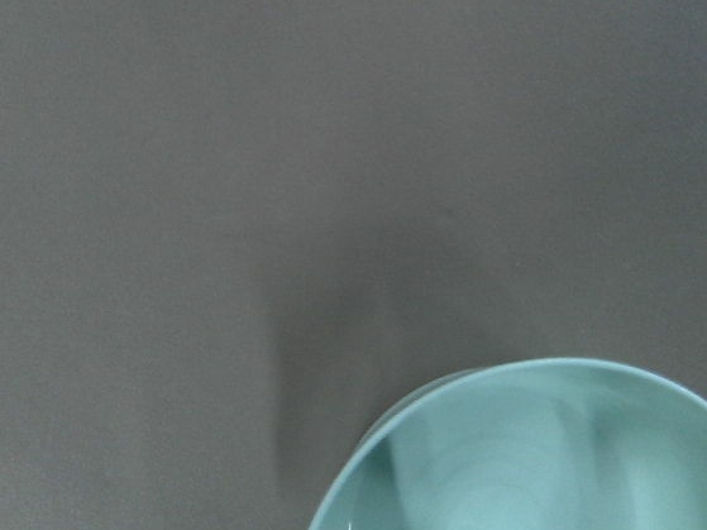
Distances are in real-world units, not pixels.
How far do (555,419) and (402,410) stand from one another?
46 mm

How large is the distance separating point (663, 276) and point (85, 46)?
0.18 metres

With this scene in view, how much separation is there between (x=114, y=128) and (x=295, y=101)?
5.2 cm

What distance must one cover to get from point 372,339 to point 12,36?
0.441 feet

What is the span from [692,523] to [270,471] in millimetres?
118

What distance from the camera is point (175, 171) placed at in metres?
0.17

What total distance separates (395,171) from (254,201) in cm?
4.2

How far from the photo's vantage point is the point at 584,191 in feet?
0.58

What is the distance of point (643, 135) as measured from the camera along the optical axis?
0.584 feet

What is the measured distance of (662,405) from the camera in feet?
0.54

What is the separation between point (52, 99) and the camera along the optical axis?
0.17m

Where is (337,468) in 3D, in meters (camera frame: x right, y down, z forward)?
(-0.005, 0.060, 0.174)

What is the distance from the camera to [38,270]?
16.6 centimetres

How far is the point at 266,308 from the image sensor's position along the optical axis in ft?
0.56

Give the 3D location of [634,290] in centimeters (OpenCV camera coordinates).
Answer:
(8.5, 0.8, 17.9)

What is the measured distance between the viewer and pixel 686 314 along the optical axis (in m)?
0.18

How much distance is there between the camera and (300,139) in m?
0.17

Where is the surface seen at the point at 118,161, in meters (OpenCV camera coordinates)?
(-0.067, -0.030, 0.167)
